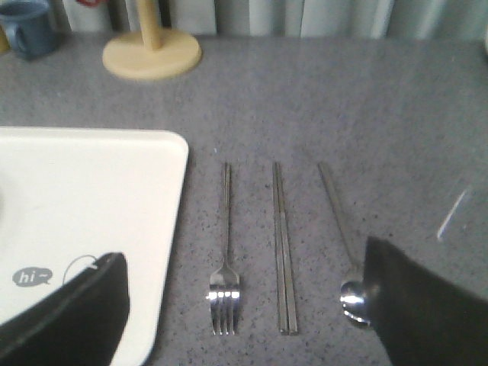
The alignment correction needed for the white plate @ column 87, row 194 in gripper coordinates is 16.0 cm left and 8.1 cm down.
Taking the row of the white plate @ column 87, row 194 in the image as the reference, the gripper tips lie below it.
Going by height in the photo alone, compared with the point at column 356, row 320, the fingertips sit higher.
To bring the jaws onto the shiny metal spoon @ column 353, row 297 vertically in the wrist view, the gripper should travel 13.1 cm down.
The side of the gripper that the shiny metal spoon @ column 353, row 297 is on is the right.
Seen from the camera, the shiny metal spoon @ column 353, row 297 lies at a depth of 30.8 cm.
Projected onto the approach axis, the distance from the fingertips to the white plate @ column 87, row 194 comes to 24.9 cm.
